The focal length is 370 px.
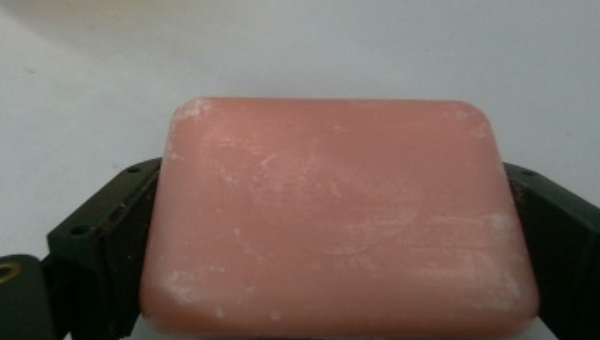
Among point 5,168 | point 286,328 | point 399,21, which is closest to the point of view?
point 286,328

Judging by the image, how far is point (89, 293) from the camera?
6.4 centimetres

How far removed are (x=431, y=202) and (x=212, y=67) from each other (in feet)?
0.292

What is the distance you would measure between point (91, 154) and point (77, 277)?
61 mm

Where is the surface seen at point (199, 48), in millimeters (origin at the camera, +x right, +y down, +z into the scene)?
(-36, -43, 132)

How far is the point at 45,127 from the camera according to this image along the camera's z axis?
0.385 ft

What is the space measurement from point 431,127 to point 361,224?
2.8 centimetres

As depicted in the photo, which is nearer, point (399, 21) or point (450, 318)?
point (450, 318)

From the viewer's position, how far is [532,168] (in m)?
0.112

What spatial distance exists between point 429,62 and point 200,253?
103mm

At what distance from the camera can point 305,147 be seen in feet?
0.256

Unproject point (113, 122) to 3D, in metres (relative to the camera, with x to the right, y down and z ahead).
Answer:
(-0.060, -0.015, 0.118)

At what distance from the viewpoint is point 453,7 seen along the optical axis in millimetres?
141

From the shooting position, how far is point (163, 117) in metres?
0.119

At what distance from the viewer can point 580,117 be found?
12.0 centimetres

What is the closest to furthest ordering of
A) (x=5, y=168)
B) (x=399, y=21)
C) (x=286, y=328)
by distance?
(x=286, y=328), (x=5, y=168), (x=399, y=21)

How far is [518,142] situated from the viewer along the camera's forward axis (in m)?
0.116

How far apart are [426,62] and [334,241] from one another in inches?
3.44

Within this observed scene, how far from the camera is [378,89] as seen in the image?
12.4cm

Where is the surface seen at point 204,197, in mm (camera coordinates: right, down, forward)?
(-19, 5, 73)

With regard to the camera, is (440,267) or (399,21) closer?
(440,267)

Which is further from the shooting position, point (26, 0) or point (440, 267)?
point (26, 0)
